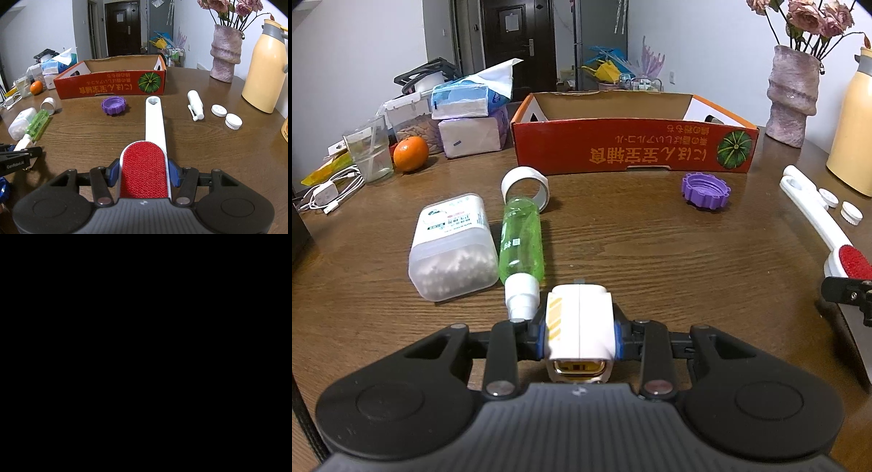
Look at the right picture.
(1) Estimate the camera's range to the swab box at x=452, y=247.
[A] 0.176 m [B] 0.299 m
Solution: A
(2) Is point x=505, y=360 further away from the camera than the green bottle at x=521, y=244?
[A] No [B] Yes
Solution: A
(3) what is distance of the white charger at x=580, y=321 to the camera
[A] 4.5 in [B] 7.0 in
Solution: A
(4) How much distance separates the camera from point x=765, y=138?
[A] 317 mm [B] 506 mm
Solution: B
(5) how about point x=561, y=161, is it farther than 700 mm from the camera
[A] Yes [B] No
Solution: B
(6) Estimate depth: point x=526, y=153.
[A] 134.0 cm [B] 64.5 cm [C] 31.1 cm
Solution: C
